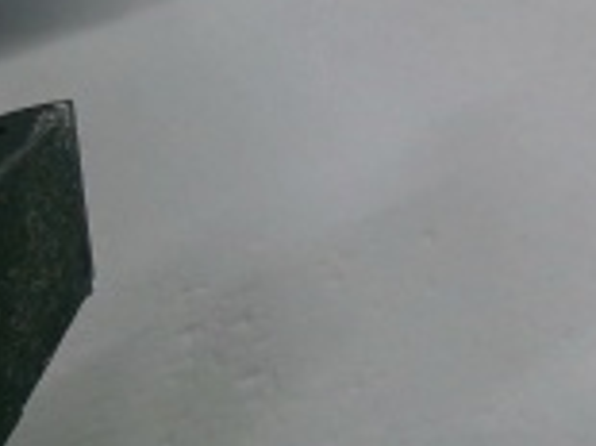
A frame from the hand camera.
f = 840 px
The surface at [409, 221] is how far from the camera?
about 0.153 m

Give me the range from the camera to the surface at [55, 271].
about 0.098 m

Tell me the distance from the camera to the surface at [382, 278].
about 0.147 m

What's the depth of the surface at [240, 432] in this frame?
about 0.132 m

What is the distance between the camera and the surface at [351, 409]?
about 0.136 m

Let me know the depth of the surface at [201, 140].
about 0.153 m

In the actual world, the surface at [240, 432] is how far from the surface at [382, 278]?
about 0.036 m

Give me the direct distance from the surface at [55, 271] to the surface at [409, 221].
about 0.073 m

